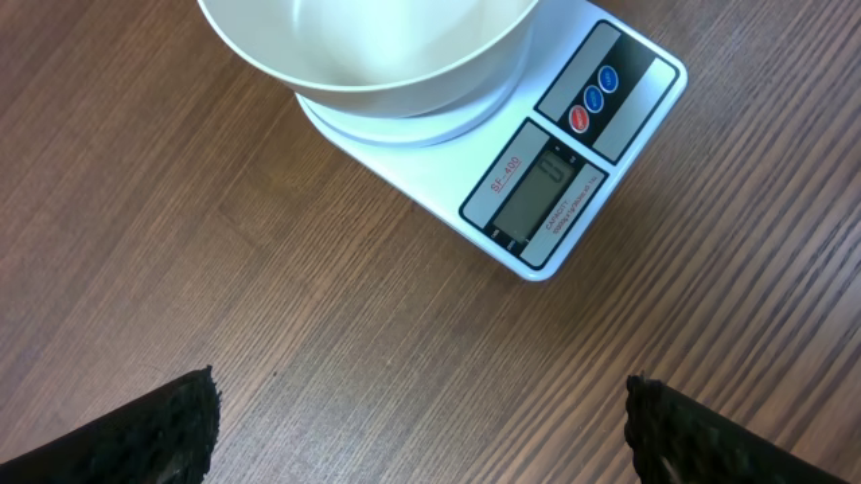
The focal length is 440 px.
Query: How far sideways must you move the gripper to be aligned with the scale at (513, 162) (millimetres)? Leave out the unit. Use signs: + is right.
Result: 45
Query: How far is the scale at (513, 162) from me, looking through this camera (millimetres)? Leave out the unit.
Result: 241
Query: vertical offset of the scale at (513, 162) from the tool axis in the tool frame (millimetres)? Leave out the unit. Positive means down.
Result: -7
